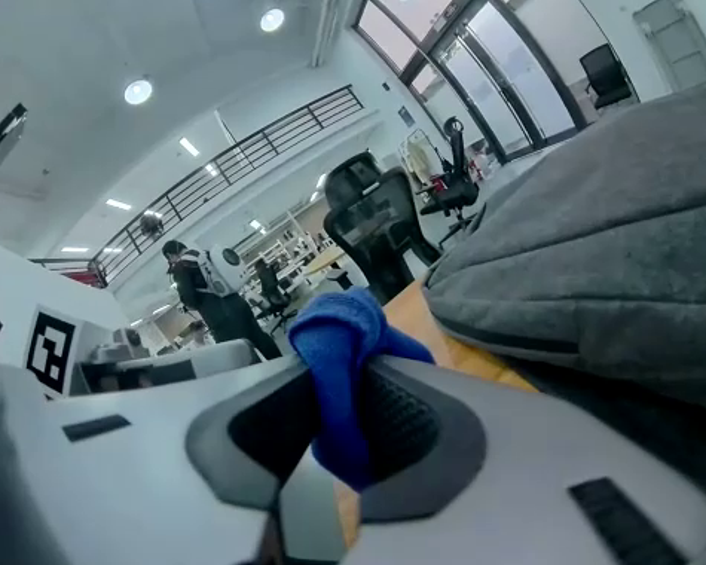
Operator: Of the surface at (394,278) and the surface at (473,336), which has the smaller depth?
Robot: The surface at (473,336)
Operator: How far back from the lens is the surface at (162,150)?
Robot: Roughly 3.72 m
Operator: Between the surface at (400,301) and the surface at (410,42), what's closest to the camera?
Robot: The surface at (400,301)
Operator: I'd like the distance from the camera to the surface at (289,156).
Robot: Roughly 4.33 m
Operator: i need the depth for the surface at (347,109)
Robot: Roughly 4.55 m
